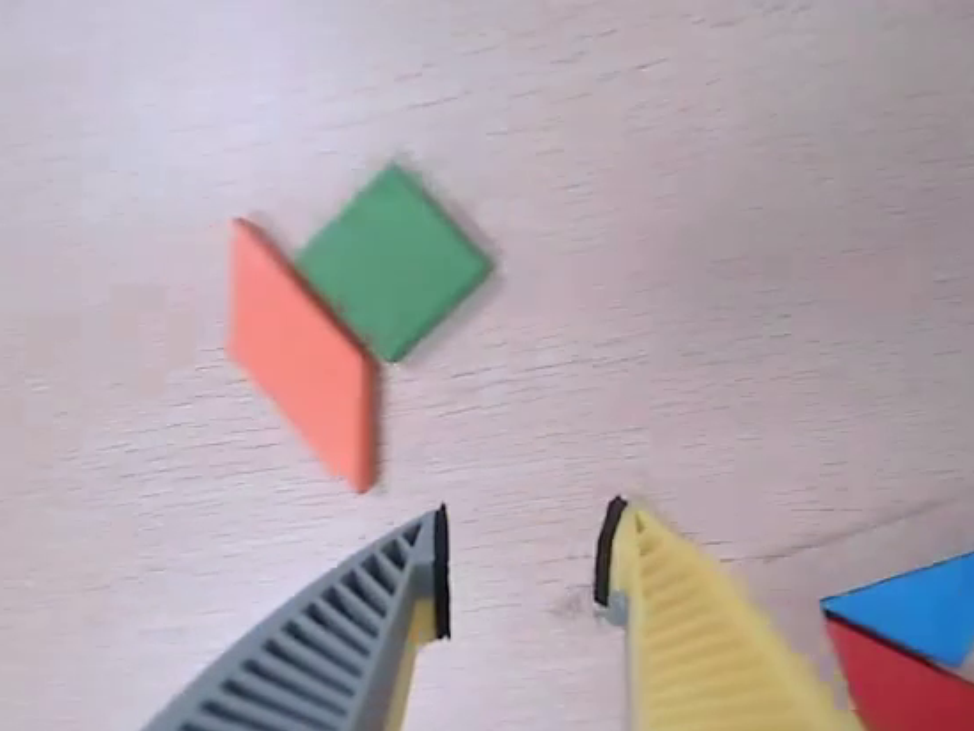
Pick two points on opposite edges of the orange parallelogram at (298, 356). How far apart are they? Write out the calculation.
Actual size ≈ 2.7 cm
Edge pixels: (260, 389), (339, 321)
Apparent size = √((339 − 260)² + (389 − 321)²) = 104 px
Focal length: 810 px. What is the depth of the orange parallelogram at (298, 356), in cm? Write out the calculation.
Distance = focal length × actual size / apparent size = 810 × 2.7 / 104 = 21.0 cm
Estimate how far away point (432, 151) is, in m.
0.20
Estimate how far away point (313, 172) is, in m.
0.20
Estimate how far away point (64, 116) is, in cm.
21.1
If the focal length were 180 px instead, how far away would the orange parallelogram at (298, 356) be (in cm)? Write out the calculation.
Distance = focal length × actual size / apparent size = 180 × 2.7 / 104 = 4.7 cm
